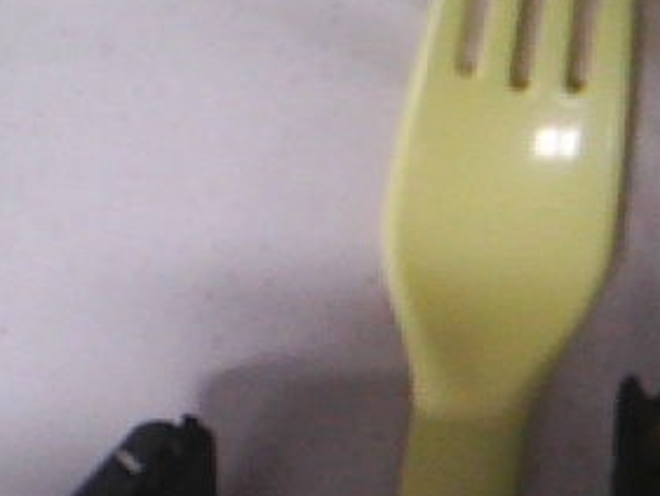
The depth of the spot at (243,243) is 0.13 m.
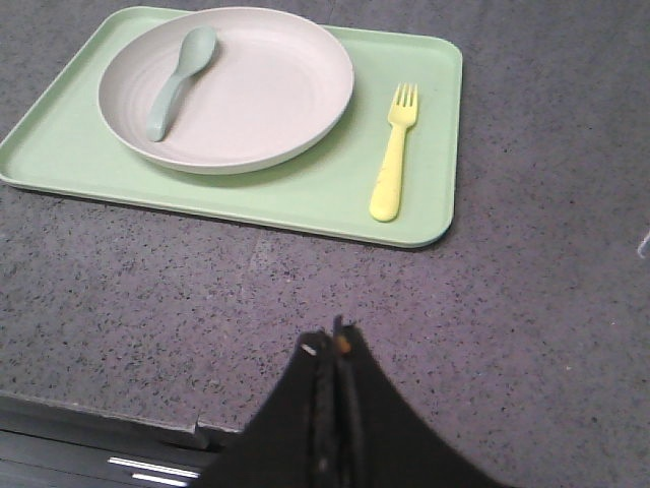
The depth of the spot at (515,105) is 0.47 m.
